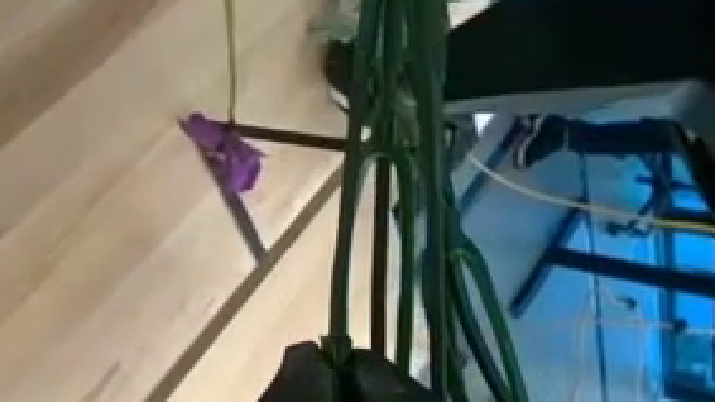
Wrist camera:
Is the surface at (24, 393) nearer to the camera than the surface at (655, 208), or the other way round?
The surface at (24, 393)
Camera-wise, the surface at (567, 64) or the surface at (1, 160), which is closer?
The surface at (567, 64)
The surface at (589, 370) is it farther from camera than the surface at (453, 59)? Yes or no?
Yes
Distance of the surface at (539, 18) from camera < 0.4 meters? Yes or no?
Yes
